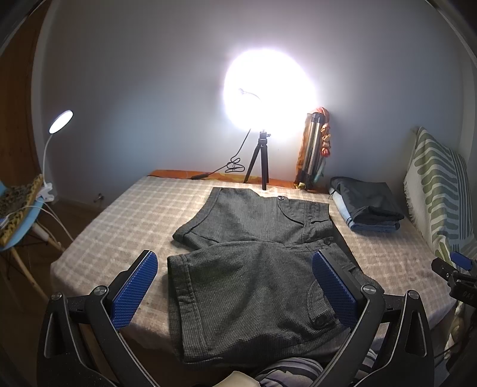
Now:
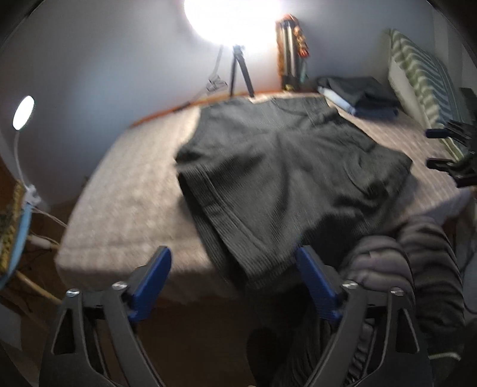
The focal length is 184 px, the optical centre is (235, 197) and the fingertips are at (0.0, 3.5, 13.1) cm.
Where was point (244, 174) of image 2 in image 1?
[218, 277]
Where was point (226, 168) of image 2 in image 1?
[205, 267]
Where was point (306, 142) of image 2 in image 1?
[283, 260]
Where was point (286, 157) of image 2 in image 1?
[260, 271]
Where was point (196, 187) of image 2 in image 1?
[177, 275]
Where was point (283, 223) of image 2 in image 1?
[228, 329]
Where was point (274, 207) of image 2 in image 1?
[226, 314]
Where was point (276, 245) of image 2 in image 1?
[213, 343]
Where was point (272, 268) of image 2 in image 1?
[202, 359]
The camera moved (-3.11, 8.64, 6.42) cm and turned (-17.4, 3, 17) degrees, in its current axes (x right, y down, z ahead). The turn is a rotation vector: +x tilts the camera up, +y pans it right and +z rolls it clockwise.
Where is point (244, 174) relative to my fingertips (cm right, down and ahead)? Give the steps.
Match in image 1: (218, 277)
Lens distortion: too large to triangulate
Estimated depth ≈ 27.0 cm
Right of the camera = (x - centre x) * depth / focal length = (244 - 235) * 27.0 / 184 = 1.3 cm
Down from the camera = (y - centre y) * depth / focal length = (174 - 197) * 27.0 / 184 = -3.4 cm
From the fingertips = (right, down, depth) - fingertips = (1.3, -3.4, 27.0) - (0.0, 3.5, 13.1) = (1.3, -6.9, 13.9) cm
Is that point where the fingertips would close? no
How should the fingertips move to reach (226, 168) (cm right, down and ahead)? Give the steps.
Match in image 1: (205, 267)
Lens distortion: too large to triangulate
Estimated depth ≈ 26.9 cm
Right of the camera ≈ -1.3 cm
Down from the camera ≈ -4.4 cm
From the fingertips = (right, down, depth) - fingertips = (-1.3, -4.4, 26.9) - (0.0, 3.5, 13.1) = (-1.3, -7.9, 13.8) cm
Is that point where the fingertips would close? no
